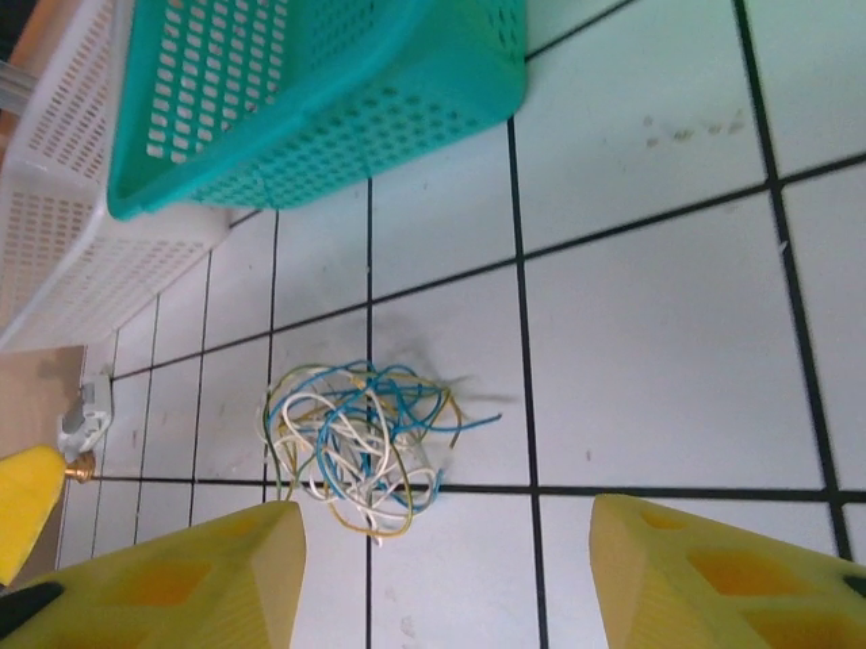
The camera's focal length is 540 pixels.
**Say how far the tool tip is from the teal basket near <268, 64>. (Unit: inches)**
15.0

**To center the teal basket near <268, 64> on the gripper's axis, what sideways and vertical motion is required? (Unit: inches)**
left 4.7 and up 2.9

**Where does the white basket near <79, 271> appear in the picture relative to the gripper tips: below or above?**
above

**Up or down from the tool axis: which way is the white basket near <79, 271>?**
down

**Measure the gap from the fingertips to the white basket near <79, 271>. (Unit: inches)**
15.2

